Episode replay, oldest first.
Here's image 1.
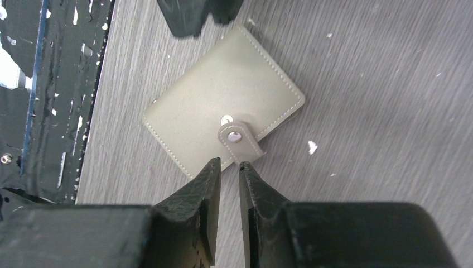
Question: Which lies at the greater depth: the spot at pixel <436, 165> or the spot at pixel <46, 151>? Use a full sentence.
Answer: Of the spot at pixel <436, 165> and the spot at pixel <46, 151>, the more distant from the viewpoint is the spot at pixel <46, 151>.

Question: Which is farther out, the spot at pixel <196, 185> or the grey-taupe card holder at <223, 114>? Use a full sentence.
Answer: In terms of distance to the camera, between the spot at pixel <196, 185> and the grey-taupe card holder at <223, 114> the larger belongs to the grey-taupe card holder at <223, 114>.

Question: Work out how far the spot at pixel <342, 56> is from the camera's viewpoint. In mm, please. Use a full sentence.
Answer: From the lens, the spot at pixel <342, 56> is about 174 mm away.

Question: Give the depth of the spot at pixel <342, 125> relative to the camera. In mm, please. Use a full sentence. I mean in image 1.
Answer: Measured from the camera, the spot at pixel <342, 125> is 182 mm away.

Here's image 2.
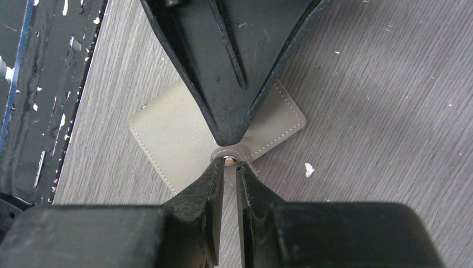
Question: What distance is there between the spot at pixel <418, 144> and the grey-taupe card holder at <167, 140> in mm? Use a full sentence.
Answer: The distance separating the spot at pixel <418, 144> and the grey-taupe card holder at <167, 140> is roughly 170 mm.

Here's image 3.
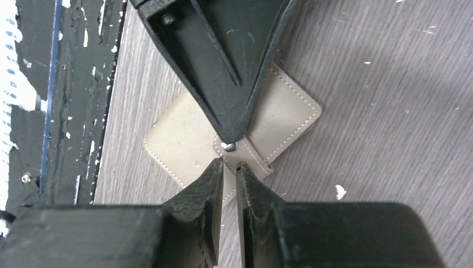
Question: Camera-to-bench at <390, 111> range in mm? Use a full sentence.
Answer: The camera is separated from the bench at <390, 111> by 143 mm.

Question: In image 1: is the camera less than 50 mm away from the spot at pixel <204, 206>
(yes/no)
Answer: No.

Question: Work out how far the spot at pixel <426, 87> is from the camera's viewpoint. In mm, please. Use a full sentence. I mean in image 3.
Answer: The picture puts the spot at pixel <426, 87> at a depth of 135 mm.

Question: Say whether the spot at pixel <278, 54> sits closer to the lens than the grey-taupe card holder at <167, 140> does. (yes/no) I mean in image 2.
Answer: Yes.

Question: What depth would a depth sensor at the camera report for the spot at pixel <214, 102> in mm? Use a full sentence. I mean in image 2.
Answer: The estimated depth of the spot at pixel <214, 102> from the camera is 117 mm.

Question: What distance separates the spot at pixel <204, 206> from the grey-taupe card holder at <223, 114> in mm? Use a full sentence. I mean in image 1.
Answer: Going straight from the spot at pixel <204, 206> to the grey-taupe card holder at <223, 114> covers 102 mm.

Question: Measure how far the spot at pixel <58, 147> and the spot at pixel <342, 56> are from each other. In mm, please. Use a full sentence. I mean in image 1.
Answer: The straight-line distance between the spot at pixel <58, 147> and the spot at pixel <342, 56> is 263 mm.

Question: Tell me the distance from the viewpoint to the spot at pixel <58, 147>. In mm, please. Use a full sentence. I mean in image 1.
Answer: The spot at pixel <58, 147> is at a depth of 231 mm.

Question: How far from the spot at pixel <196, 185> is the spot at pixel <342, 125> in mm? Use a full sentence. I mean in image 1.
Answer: A string stretched from the spot at pixel <342, 125> to the spot at pixel <196, 185> would measure 130 mm.

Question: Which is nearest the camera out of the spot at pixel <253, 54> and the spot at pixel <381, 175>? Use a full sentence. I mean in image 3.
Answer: Of the spot at pixel <253, 54> and the spot at pixel <381, 175>, the camera is closer to the spot at pixel <253, 54>.

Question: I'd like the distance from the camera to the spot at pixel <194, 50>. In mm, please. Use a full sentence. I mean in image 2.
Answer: The depth of the spot at pixel <194, 50> is 105 mm.

